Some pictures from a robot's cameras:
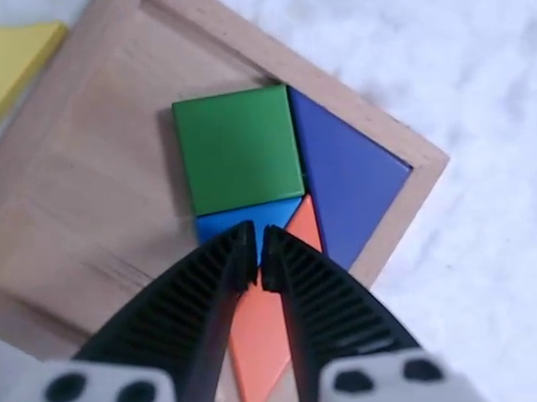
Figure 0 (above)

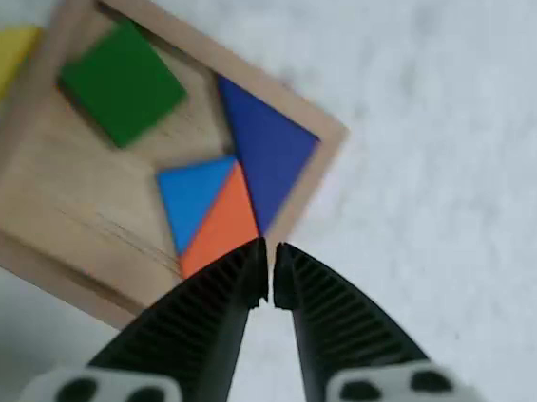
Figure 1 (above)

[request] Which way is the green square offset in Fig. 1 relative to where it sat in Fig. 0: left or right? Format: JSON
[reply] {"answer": "left"}
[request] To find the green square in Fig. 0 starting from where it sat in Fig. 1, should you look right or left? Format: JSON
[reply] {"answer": "right"}
